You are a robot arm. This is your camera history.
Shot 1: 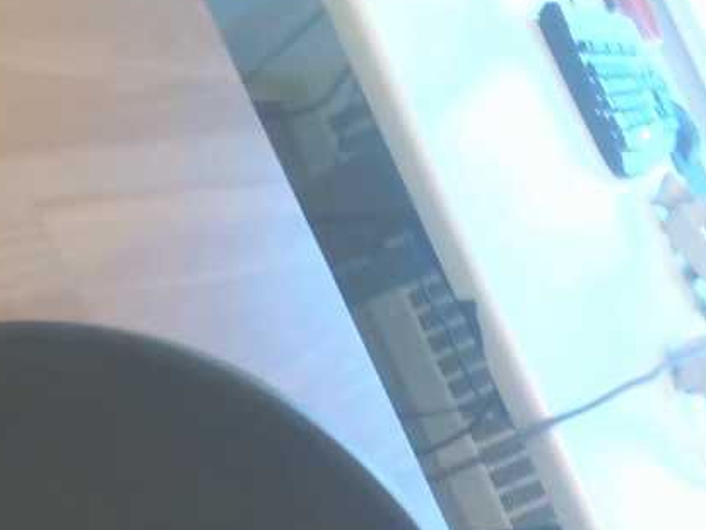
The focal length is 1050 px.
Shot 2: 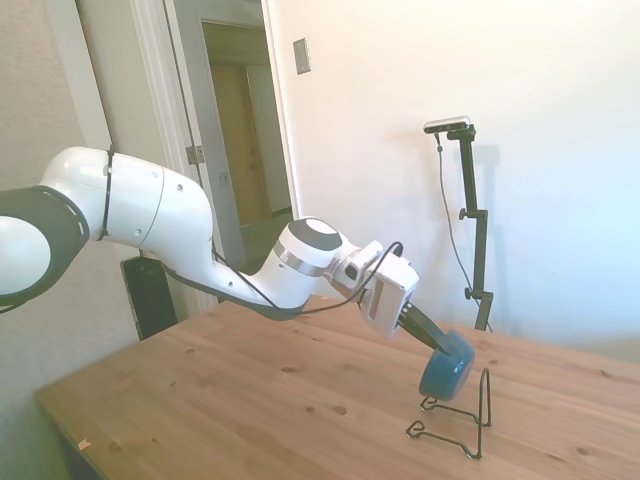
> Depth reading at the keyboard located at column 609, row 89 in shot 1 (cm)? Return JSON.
{"answer_cm": 105.2}
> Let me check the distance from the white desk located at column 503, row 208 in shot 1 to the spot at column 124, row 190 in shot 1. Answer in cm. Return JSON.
{"answer_cm": 38.0}
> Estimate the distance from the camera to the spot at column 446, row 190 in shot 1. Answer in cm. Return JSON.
{"answer_cm": 63.6}
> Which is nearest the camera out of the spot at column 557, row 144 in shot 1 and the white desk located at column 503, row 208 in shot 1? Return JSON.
{"answer": "white desk located at column 503, row 208 in shot 1"}
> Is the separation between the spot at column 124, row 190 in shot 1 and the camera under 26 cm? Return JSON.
{"answer": false}
